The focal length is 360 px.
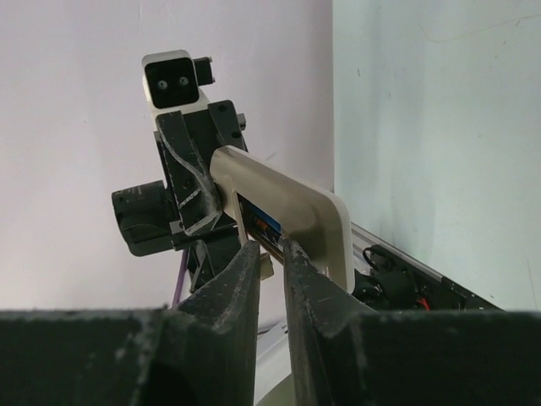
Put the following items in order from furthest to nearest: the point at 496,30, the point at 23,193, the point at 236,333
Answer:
the point at 23,193 > the point at 496,30 > the point at 236,333

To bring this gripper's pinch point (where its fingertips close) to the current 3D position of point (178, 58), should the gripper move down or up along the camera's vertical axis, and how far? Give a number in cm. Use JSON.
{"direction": "up", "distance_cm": 13.7}

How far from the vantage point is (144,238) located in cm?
36.6

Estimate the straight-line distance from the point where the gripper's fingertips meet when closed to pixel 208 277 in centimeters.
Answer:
25.9

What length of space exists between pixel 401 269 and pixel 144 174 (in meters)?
0.484

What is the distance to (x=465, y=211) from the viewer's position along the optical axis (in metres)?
0.445

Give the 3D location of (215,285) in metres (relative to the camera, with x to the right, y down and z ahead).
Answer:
(-0.014, 0.021, 0.094)

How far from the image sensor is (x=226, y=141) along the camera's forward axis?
282mm

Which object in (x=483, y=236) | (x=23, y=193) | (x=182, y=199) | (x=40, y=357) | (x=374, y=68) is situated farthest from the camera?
(x=23, y=193)

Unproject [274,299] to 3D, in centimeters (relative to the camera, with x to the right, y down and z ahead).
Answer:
(0.9, 22.8, 85.7)

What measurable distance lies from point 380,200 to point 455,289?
0.188m

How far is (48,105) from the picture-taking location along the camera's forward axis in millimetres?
602

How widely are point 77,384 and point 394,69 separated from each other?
1.882ft

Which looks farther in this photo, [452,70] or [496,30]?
[452,70]

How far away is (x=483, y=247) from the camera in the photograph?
429mm

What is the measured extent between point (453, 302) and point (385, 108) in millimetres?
297

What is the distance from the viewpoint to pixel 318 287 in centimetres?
9.3

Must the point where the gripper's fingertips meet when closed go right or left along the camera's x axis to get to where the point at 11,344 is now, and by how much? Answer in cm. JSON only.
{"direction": "left", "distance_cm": 2.4}

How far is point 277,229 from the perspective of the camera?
171mm

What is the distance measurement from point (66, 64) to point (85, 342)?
2.260 feet

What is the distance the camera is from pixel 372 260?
0.635 meters

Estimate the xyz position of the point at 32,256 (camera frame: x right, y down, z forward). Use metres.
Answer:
(-0.434, 0.098, 0.660)

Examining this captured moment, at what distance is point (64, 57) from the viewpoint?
59.1 centimetres

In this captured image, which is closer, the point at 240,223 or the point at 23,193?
the point at 240,223

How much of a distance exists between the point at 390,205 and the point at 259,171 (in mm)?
451

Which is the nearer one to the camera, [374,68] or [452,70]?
[452,70]

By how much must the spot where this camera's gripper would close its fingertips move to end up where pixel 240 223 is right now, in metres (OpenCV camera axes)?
(-0.018, -0.006, 0.061)
